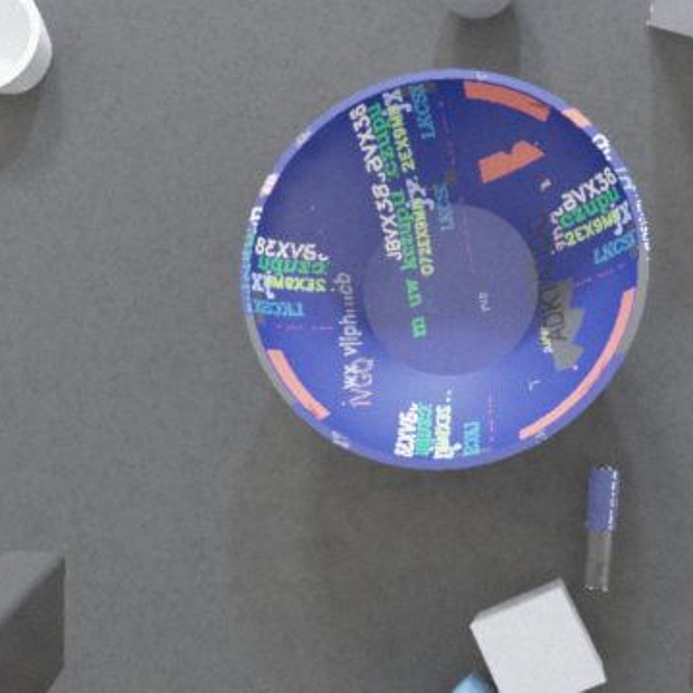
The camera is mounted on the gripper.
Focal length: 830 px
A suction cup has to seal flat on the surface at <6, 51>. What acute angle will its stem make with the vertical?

0 deg

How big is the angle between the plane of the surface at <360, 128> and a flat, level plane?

60 deg

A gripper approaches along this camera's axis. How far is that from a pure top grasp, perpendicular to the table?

17 deg

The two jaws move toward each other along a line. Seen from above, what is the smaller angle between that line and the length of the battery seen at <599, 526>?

85 deg

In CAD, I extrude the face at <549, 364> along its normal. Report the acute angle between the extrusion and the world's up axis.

48 deg

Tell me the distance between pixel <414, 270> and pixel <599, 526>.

12 cm

